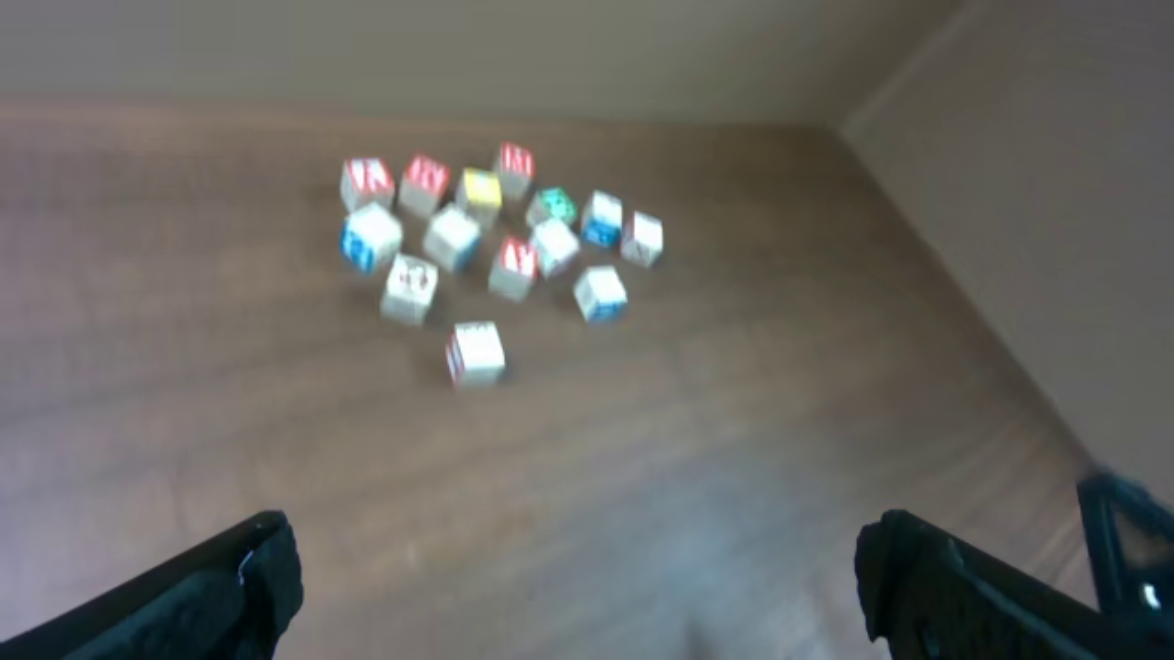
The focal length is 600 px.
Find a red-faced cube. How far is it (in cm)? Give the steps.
Position in the image: (369, 184)
Edges: (340, 185), (393, 185)
Size in the image = 393 − 340 = 53 px
Physical size ≈ 3.8 cm
Distance = focal length × physical size / size in the image = 600 × 3.8 / 53 = 43.0 cm
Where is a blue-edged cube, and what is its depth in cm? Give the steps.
Position in the image: (373, 230)
Edges: (348, 258), (391, 215)
Size in the image = √((391 − 348)² + (258 − 215)²) = 61 px
Physical size ≈ 4.4 cm
Distance = focal length × physical size / size in the image = 600 × 4.4 / 61 = 43.3 cm
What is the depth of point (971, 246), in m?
0.866
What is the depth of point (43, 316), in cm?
32.9
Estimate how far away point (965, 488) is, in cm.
62.0
